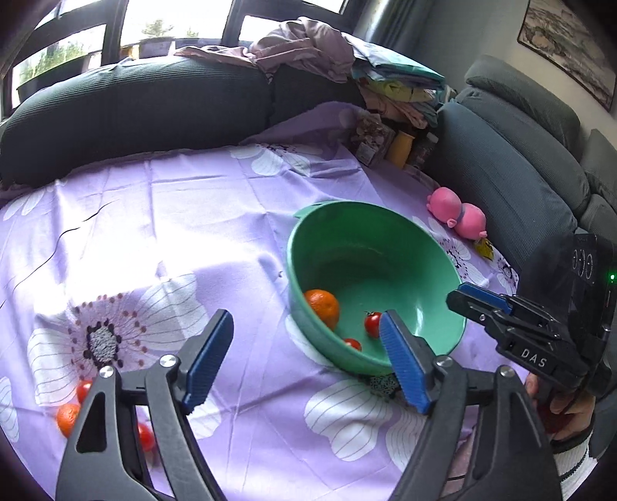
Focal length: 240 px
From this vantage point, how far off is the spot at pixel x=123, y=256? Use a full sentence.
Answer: The camera sees the spot at pixel x=123, y=256 at a depth of 209 mm.
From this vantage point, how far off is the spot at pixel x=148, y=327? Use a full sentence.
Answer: The camera sees the spot at pixel x=148, y=327 at a depth of 174 mm.
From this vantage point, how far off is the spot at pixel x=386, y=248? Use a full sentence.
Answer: The camera sees the spot at pixel x=386, y=248 at a depth of 309 mm.
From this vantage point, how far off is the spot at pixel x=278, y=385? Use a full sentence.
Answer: The camera sees the spot at pixel x=278, y=385 at a depth of 172 mm.
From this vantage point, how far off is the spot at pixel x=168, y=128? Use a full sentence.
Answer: The camera sees the spot at pixel x=168, y=128 at a depth of 382 mm.
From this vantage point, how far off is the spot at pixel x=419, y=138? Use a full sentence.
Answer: The camera sees the spot at pixel x=419, y=138 at a depth of 629 mm.
